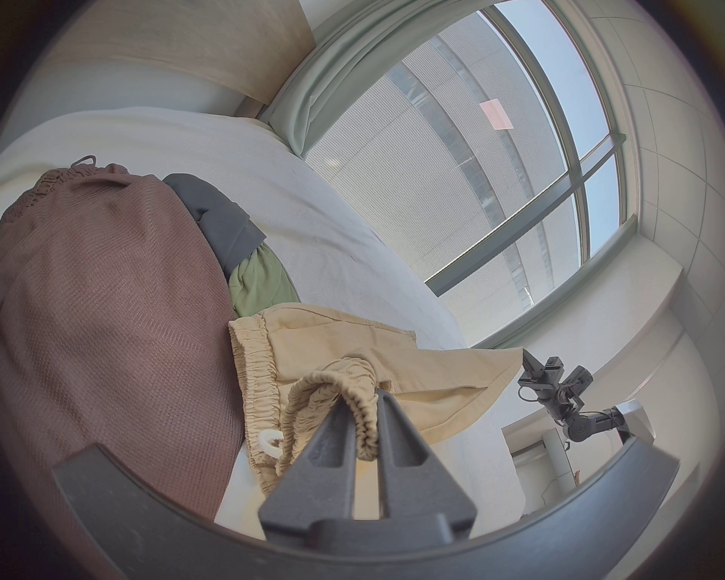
[request] What's the camera depth reading for point [540, 266]?
[reply] 4.6 feet.
[request] Next: depth of point [375, 205] minus depth of point [236, 364].
[reply] 3.3 feet.
[request] Between point [486, 253] and point [527, 334], what's closest to the camera?
[reply] Point [486, 253].
